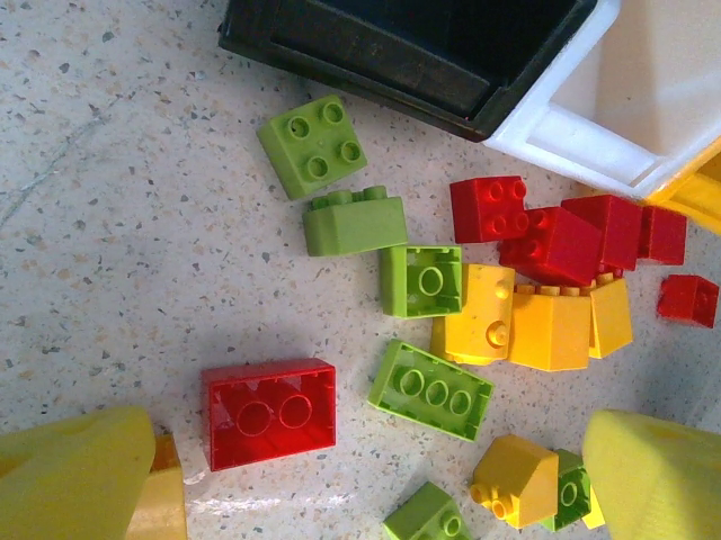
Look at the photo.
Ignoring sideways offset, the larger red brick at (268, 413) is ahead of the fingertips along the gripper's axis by 5.2 cm.
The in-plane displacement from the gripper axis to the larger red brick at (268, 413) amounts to 3.6 cm to the left and 4.9 cm down.
